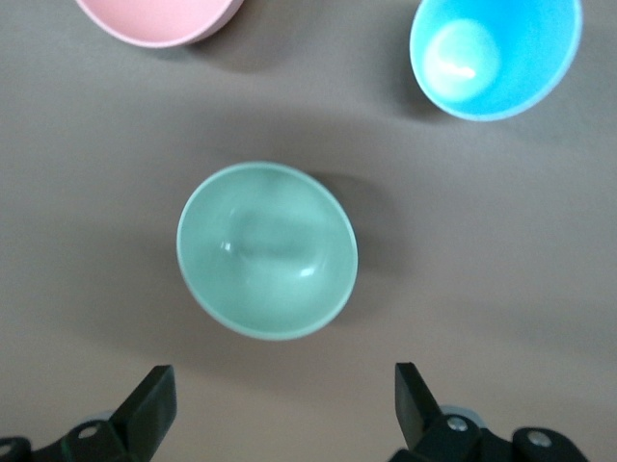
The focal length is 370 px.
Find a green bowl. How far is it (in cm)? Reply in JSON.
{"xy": [266, 243], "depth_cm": 31.8}
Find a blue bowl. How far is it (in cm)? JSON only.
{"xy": [489, 57], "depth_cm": 24.3}
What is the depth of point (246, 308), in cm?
30.7
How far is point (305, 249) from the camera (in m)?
0.31
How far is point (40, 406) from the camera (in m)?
0.45
